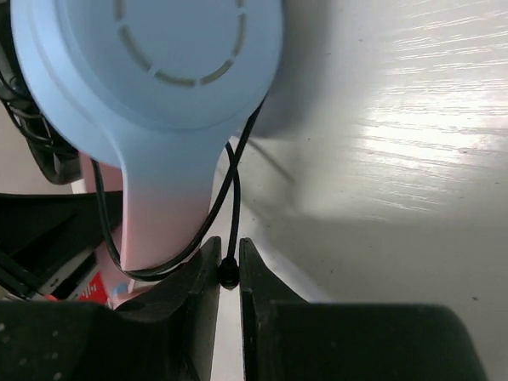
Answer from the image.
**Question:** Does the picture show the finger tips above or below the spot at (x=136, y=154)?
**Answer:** below

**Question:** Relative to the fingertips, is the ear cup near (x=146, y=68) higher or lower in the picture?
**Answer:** higher

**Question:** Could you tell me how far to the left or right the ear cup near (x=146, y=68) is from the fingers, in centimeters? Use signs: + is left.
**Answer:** 1.9

